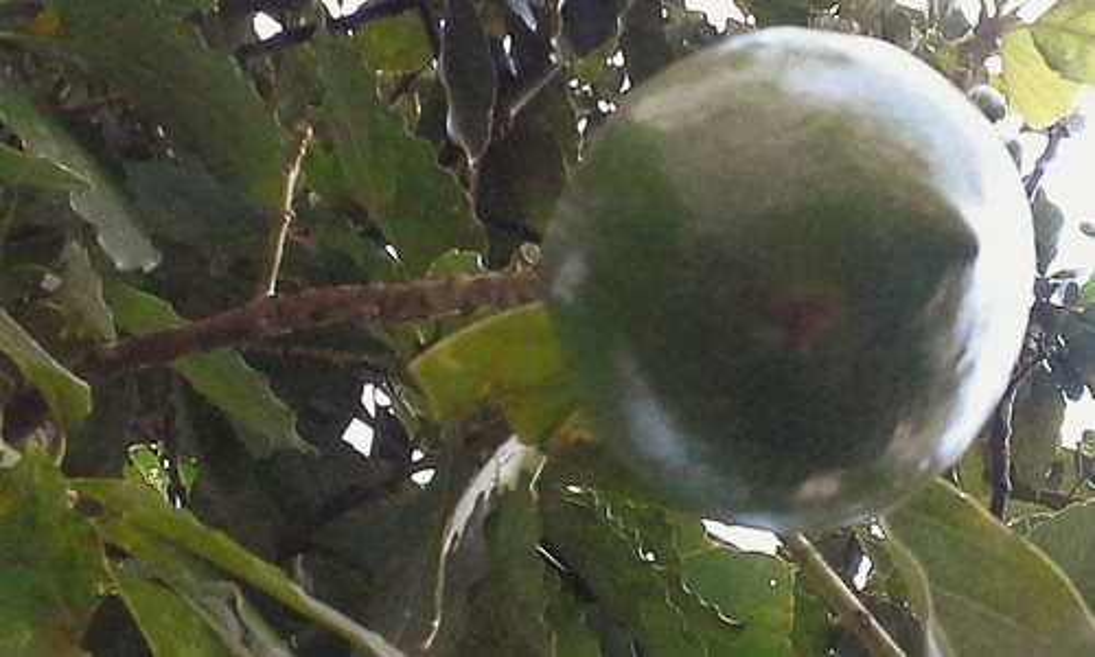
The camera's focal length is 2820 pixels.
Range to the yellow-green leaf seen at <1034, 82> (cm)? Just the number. 70.8
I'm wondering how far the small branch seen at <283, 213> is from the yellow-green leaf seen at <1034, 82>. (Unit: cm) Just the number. 28.3
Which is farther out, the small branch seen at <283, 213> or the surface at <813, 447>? small branch seen at <283, 213>
